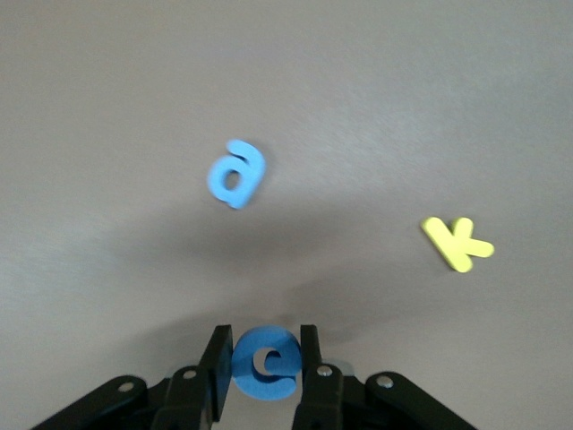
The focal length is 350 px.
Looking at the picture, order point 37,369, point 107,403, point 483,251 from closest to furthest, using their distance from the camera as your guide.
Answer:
point 107,403 < point 483,251 < point 37,369

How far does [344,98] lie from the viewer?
18.3 centimetres

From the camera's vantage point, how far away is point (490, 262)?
184 millimetres

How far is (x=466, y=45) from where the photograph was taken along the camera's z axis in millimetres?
179

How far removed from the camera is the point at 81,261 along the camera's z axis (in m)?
0.194

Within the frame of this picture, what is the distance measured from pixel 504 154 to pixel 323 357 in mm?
146

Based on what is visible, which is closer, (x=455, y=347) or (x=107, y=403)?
(x=107, y=403)

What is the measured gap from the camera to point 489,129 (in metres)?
0.180

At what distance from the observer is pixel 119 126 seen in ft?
0.620

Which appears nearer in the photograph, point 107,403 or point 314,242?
point 107,403

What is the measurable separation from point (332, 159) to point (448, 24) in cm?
9.2

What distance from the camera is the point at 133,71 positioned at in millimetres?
187

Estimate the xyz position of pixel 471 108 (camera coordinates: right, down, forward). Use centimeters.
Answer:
(9.6, -5.6, 18.0)

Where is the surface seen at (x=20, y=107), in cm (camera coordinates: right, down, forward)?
(-14.9, -6.1, 19.1)

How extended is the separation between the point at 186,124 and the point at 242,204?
0.176ft

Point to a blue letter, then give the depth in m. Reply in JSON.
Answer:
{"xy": [266, 364], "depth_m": 0.152}

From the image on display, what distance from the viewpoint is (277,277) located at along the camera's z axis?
0.189m

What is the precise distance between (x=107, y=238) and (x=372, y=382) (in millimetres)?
158
